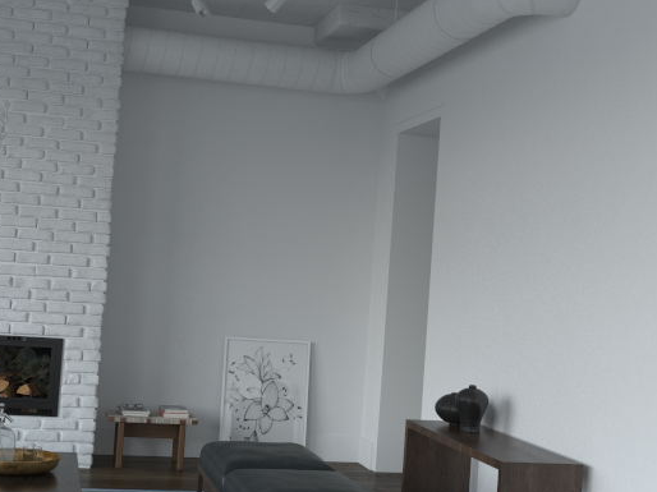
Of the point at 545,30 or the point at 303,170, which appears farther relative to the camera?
the point at 303,170

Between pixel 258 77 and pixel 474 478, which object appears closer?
pixel 474 478

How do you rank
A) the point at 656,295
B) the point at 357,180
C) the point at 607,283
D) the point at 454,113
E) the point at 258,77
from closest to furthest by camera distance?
the point at 656,295 → the point at 607,283 → the point at 454,113 → the point at 258,77 → the point at 357,180

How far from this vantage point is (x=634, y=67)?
481 centimetres

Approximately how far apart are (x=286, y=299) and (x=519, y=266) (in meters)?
2.87

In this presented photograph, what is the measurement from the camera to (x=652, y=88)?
4.65 meters

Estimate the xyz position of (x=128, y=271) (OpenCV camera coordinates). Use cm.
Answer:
(-143, 18, 812)

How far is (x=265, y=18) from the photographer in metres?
8.29

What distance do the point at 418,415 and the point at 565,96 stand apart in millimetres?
3394

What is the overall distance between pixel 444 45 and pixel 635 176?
6.27 feet

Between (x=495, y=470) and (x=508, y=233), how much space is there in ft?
4.12

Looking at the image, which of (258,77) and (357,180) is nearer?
(258,77)

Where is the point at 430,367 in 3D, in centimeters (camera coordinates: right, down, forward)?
(64, 76, 710)

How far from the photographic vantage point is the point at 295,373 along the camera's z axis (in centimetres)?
835

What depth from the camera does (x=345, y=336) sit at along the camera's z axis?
27.9 feet

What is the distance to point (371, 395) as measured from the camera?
8.34 m

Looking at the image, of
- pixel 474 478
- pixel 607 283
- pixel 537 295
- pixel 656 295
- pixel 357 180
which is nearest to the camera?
pixel 656 295

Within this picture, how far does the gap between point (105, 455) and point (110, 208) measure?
1.80m

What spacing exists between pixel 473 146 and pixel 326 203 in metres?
2.04

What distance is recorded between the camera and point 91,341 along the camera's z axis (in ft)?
24.5

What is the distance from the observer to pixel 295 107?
843 cm

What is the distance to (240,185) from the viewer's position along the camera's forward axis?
8.32 metres

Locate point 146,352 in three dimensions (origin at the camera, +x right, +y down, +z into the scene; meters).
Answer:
(-1.31, 0.76, 8.14)
